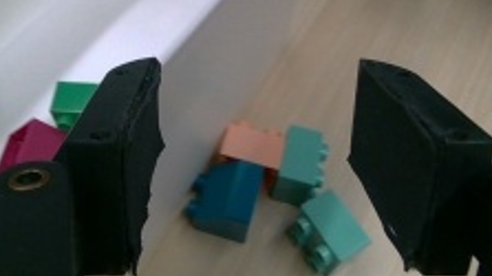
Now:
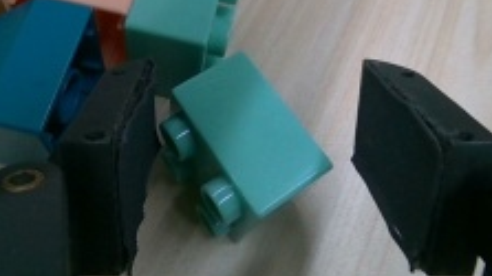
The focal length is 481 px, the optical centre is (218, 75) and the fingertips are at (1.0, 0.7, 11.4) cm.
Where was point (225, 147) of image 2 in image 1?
[325, 230]
